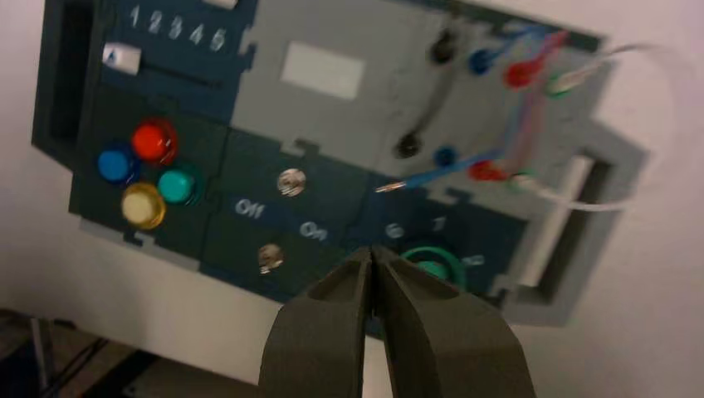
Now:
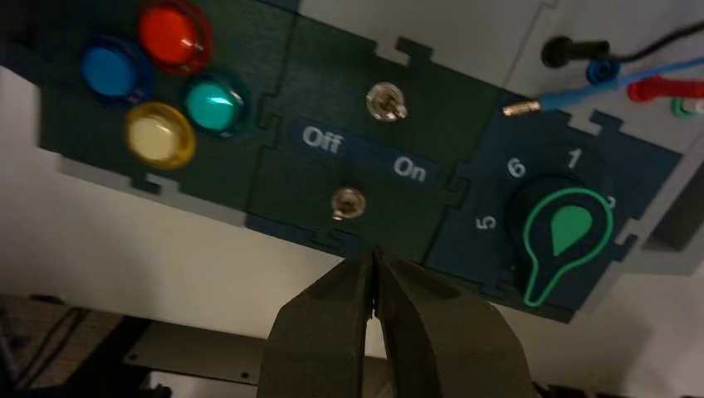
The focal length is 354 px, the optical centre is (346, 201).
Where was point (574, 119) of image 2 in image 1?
[432, 194]
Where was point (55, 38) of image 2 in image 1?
[86, 144]
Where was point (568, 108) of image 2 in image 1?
[425, 185]
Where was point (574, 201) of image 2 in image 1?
[427, 257]
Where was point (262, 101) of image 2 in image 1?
[209, 182]
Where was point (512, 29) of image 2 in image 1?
[374, 131]
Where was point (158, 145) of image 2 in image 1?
[141, 212]
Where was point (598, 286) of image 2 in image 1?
hidden
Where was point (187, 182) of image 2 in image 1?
[159, 238]
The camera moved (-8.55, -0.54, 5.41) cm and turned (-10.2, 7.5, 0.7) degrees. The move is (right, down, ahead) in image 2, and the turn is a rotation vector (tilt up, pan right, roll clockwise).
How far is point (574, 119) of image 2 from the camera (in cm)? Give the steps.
In image 1: (432, 194)
Lens distortion: small
With the camera's turn undone = (432, 194) rotated by (10.2, -7.5, -0.7) degrees = (385, 130)
Disparity in x = 385 − 574 = -189 px
Pixels from centre = 385 − 346 = 39 px
Depth = (focal length × move right − pixels from centre × move ahead) / disparity = (354 × (-8.55) − 39 × 5.41) / (-189) = (-3026.7 − 210.99) / (-189) = -3237.69 / (-189) = 17.1 cm
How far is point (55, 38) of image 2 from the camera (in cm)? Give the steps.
In image 1: (86, 144)
Lens distortion: small
With the camera's turn undone = (86, 144) rotated by (10.2, -7.5, -0.7) degrees = (-11, 69)
Disparity in x = -11 − 55 = -66 px
Pixels from centre = -11 − 346 = -357 px
Depth = (focal length × move right − pixels from centre × move ahead) / disparity = (354 × (-8.55) − (-357) × 5.41) / (-66) = (-3026.7 − (-1931.37)) / (-66) = -1095.33 / (-66) = 16.6 cm
